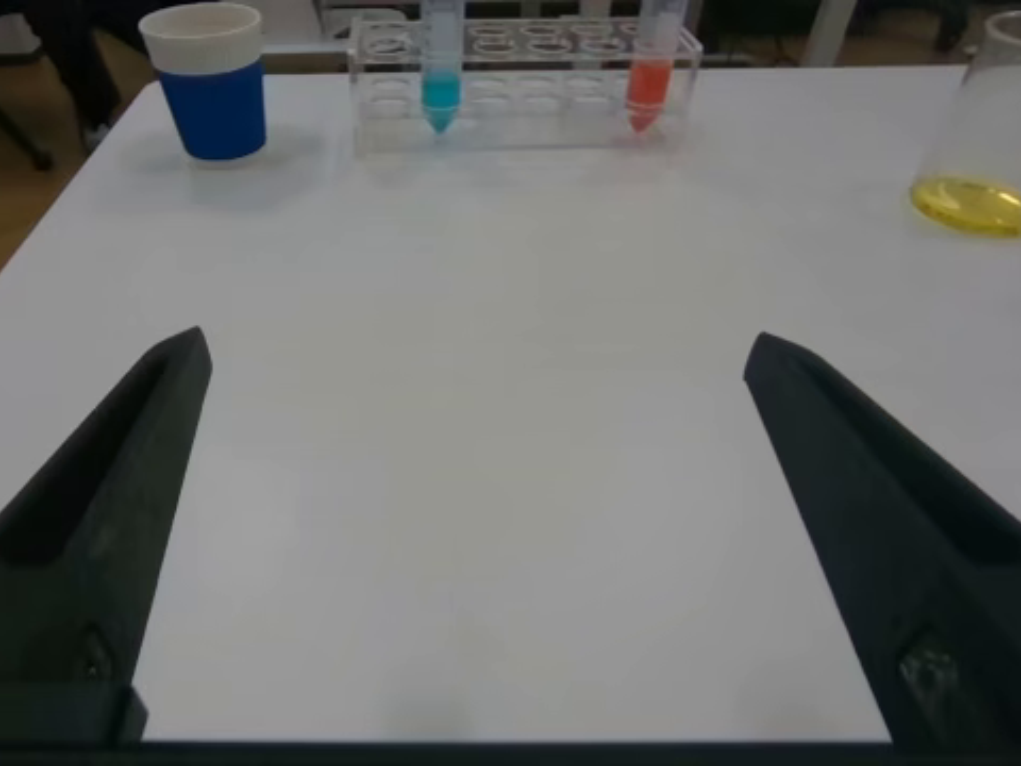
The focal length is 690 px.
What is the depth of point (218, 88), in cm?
45.0
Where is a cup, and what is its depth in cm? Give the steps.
Position in the image: (203, 35)
Endpoints: (162, 84), (262, 79)
Span in the image = √((262 - 162)² + (84 - 79)²) = 100 px
Real span ≈ 6.5 cm
Depth = focal length × real span / span in the image = 690 × 6.5 / 100 = 44.9 cm
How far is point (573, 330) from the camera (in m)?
0.36
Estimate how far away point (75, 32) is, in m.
1.88
